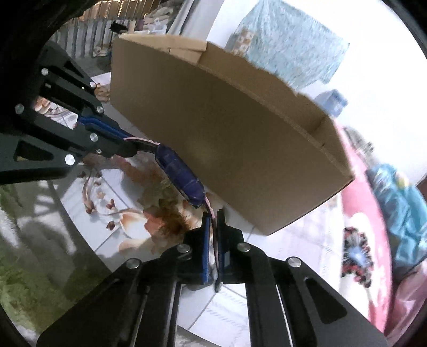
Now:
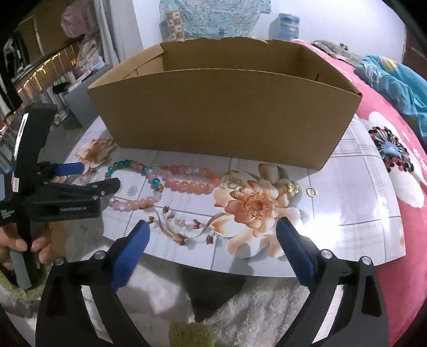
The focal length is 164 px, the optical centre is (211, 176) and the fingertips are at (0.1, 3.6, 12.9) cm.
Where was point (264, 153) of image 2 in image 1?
[220, 184]
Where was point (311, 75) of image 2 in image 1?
[317, 141]
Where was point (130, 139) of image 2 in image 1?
[119, 98]
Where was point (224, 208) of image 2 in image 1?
[143, 208]
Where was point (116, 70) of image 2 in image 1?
[152, 37]
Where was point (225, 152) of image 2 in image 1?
[185, 158]
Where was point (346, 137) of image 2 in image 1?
[316, 220]
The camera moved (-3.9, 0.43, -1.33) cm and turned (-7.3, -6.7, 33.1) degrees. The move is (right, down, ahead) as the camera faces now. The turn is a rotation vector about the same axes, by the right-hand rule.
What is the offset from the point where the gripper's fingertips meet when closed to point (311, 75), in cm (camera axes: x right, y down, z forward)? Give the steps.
In image 1: (317, 141)
Lens distortion: too large to triangulate
Depth by eye ≈ 18.4 cm
Right of the camera ≈ 15.4 cm
Down from the camera ≈ -15.6 cm
From the fingertips = (right, down, depth) − fingertips = (15.4, -15.6, 18.4) − (0.1, 3.6, 12.9) = (15.3, -19.2, 5.5) cm
Between the fingers? no
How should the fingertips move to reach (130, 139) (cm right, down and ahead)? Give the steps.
In image 1: (119, 98)
Lens distortion: too large to triangulate
Depth by eye ≈ 21.2 cm
Right of the camera ≈ -11.7 cm
Down from the camera ≈ -5.3 cm
From the fingertips = (right, down, depth) − fingertips = (-11.7, -5.3, 21.2) − (0.1, 3.6, 12.9) = (-11.8, -8.9, 8.3) cm
Between the fingers? no
